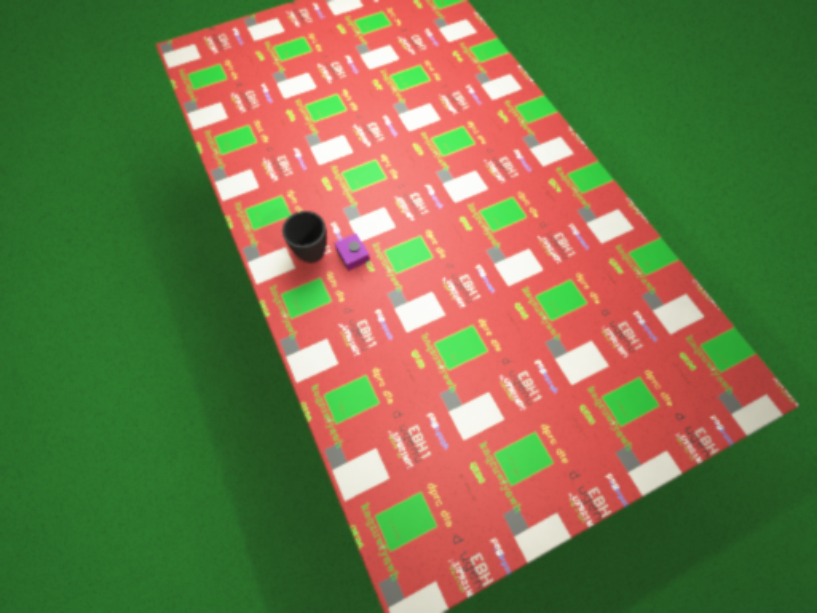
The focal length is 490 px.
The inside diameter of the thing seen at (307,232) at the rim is 79 mm.
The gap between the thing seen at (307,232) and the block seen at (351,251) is 15 mm.
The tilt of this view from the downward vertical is 24°.
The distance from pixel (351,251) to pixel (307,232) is 110 mm.
